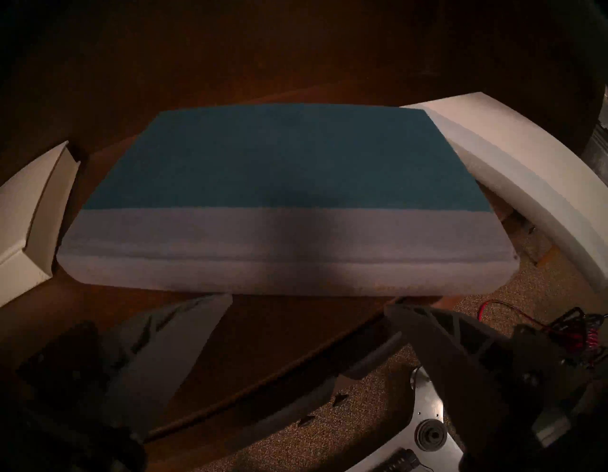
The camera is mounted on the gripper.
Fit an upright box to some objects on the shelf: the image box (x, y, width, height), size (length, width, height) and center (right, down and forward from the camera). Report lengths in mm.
1. teal and white book: [57, 104, 462, 191], [217, 146, 39], [-12, -33, 145] mm

